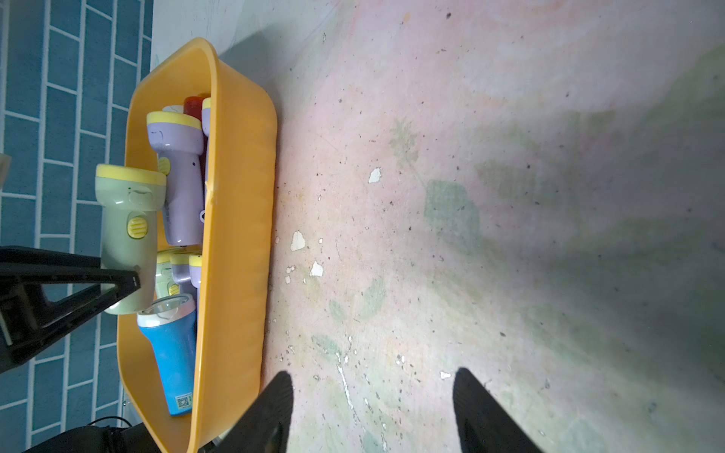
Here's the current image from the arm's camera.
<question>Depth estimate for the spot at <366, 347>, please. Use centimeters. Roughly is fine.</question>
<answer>20 cm</answer>
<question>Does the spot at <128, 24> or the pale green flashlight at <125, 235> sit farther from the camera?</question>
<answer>The spot at <128, 24></answer>
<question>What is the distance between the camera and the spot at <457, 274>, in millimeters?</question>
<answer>160 mm</answer>
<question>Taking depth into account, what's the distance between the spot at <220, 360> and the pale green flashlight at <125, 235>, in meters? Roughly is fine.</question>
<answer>0.13 m</answer>
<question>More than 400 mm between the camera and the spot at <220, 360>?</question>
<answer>No</answer>
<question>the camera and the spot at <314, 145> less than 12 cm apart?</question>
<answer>No</answer>
